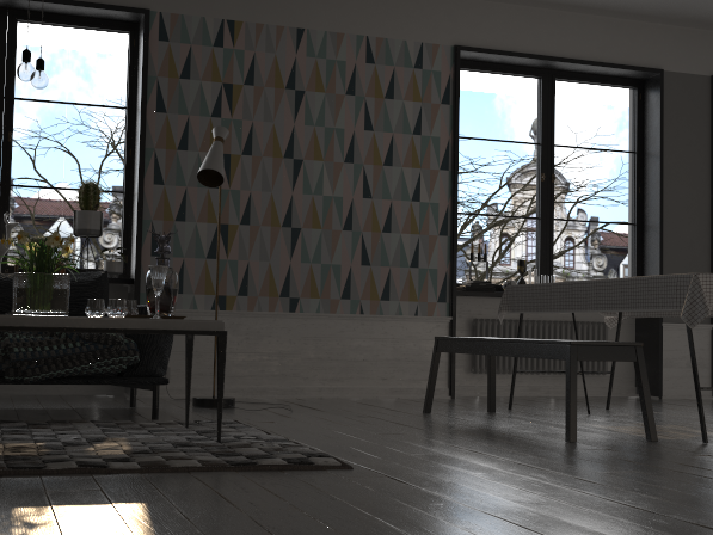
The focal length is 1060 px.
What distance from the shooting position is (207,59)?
7.28m

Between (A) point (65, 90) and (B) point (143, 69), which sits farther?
(A) point (65, 90)

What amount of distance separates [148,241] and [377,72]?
2.09 metres

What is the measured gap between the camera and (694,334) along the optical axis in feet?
27.9

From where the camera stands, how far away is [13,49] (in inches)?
277

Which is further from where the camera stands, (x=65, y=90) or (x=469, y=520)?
(x=65, y=90)

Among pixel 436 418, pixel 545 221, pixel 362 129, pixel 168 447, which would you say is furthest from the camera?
pixel 545 221

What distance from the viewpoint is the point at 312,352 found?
24.4ft

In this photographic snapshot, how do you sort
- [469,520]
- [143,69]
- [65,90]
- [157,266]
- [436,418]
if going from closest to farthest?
1. [469,520]
2. [157,266]
3. [436,418]
4. [143,69]
5. [65,90]

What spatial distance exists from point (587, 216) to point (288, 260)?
3796 centimetres

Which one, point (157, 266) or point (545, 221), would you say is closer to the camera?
point (157, 266)

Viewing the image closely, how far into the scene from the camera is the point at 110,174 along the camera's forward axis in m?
37.5

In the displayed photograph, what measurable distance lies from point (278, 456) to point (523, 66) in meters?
5.35

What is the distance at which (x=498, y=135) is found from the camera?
1683 inches

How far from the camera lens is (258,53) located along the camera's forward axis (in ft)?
24.3

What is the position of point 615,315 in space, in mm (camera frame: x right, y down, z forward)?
(1684, 314, 6912)

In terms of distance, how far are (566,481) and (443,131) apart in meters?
4.67

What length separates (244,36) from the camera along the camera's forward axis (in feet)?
24.2

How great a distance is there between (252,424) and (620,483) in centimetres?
225

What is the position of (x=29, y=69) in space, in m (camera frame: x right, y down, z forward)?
(-1.33, -0.81, 4.28)

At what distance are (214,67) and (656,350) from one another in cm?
407

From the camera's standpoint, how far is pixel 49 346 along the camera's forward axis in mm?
5198

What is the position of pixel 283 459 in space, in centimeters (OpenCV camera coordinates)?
(-26, 67, 370)
